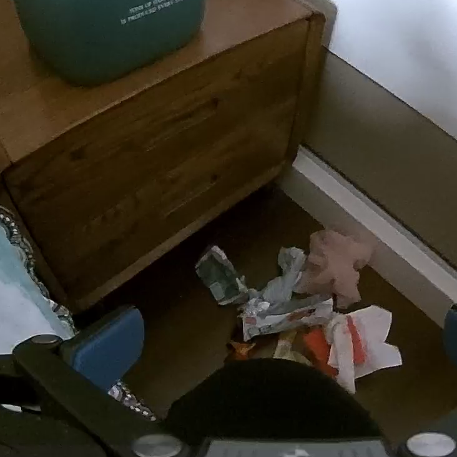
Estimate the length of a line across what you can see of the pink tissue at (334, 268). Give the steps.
Actual span ≈ 10.0 cm
Edge pixels: (328, 293), (344, 235)
Span in pixels = sqrt((344 - 328)^2 + (293 - 235)^2) = 60 px
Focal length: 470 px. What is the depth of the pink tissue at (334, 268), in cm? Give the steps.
Distance from the camera = focal length * actual span / span in pixels = 470 * 10.0 / 60 = 78.3 cm
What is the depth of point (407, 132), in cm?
66.2
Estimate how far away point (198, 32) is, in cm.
49.6
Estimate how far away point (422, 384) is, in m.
0.709
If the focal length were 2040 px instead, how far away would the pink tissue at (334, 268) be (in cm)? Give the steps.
Distance from the camera = focal length * actual span / span in pixels = 2040 * 10.0 / 60 = 340.0 cm
